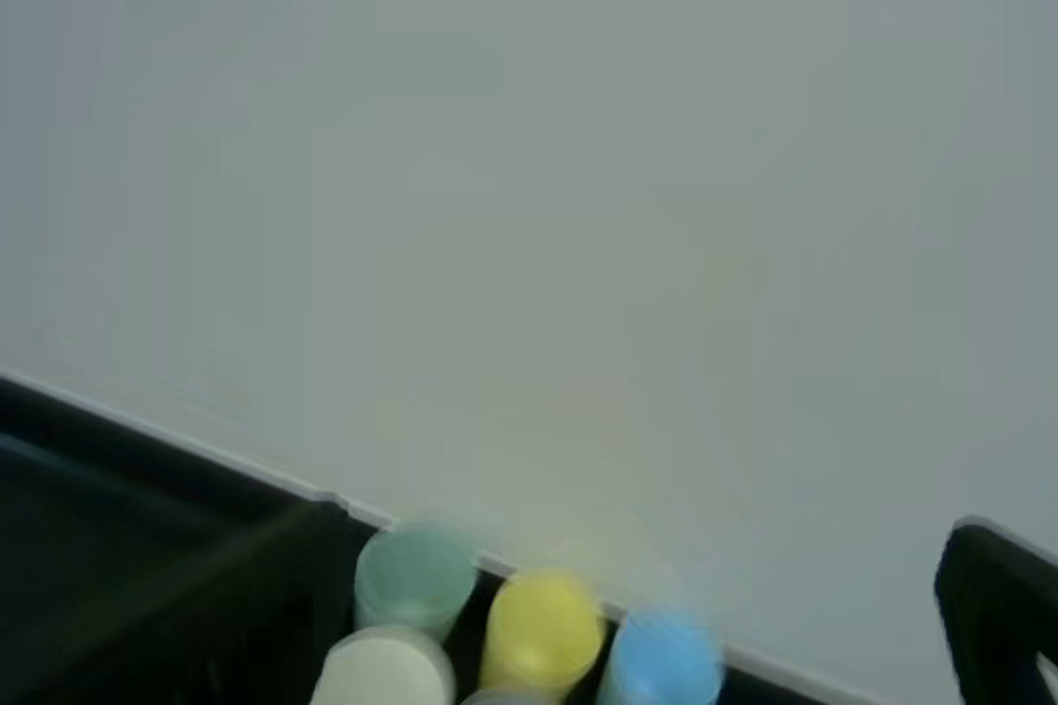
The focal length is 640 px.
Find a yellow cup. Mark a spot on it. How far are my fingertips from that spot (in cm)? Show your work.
Where the fingertips would meet: pixel (614, 589), depth ~ 9.6 cm
Yellow cup: pixel (543, 625), depth ~ 43.7 cm
Forward = object depth - fingertip depth = 43.7 - 9.6 = 34.1 cm
Right of the fingertips ~ -4.8 cm
Down from the fingertips ~ 15.2 cm
Distance = sqrt(forward**2 + right**2 + down**2) = sqrt(34.1**2 + (-4.8)**2 + 15.2**2) = 37.6 cm
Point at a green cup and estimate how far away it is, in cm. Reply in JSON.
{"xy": [418, 574], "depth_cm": 44.0}
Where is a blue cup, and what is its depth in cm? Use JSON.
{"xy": [663, 657], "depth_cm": 44.2}
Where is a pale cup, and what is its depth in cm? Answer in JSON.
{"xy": [402, 672], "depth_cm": 37.1}
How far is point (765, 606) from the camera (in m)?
0.44
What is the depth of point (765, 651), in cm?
45.8
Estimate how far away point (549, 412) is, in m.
0.41
